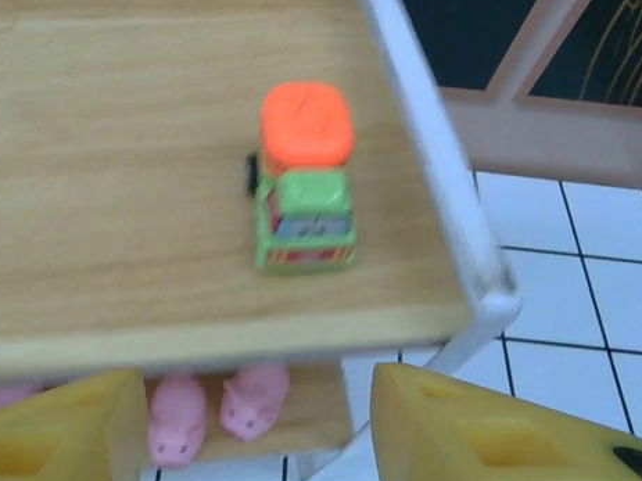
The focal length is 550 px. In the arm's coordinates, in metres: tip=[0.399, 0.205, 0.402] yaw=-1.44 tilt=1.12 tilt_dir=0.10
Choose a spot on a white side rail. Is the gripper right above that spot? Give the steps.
White side rail: at (412, 90)
Going straight down, the gripper lands at: (243, 463)
Error right in the image ≈ 0.057 m
Error up in the image ≈ 0.108 m
Image right, in the arm's axes = (cos(yaw), sin(yaw)) = (cos(-1.44), sin(-1.44)) = (0.130, -0.991)
Image up, in the arm's axes = (-sin(yaw), cos(yaw)) = (0.991, 0.130)
Move = error right × image right + error up × image up = 0.057 × (0.130, -0.991) + 0.108 × (0.991, 0.130) = (0.114, -0.042) m
New position = tip + move = (0.399, 0.205) + (0.114, -0.042) = (0.513, 0.163) m
Distance to move = √(0.114² + (-0.042)²) = 0.121 m
Lined up (within 0.02 m)? 0.121 ≥ 0.02, so no
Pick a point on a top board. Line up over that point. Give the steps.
Top board: at (10, 132)
Going straight down, the gripper lands at: (243, 463)
Error right in the image ≈ -0.082 m
Error up in the image ≈ 0.106 m
Image right, in the arm's axes = (cos(yaw), sin(yaw)) = (cos(-1.44), sin(-1.44)) = (0.130, -0.991)
Image up, in the arm's axes = (-sin(yaw), cos(yaw)) = (0.991, 0.130)
Move = error right × image right + error up × image up = -0.082 × (0.130, -0.991) + 0.106 × (0.991, 0.130) = (0.094, 0.095) m
New position = tip + move = (0.399, 0.205) + (0.094, 0.095) = (0.493, 0.300) m
Distance to move = √(0.094² + 0.095²) = 0.134 m
Lined up to begin with (within 0.02 m)? 0.134 ≥ 0.02, so no
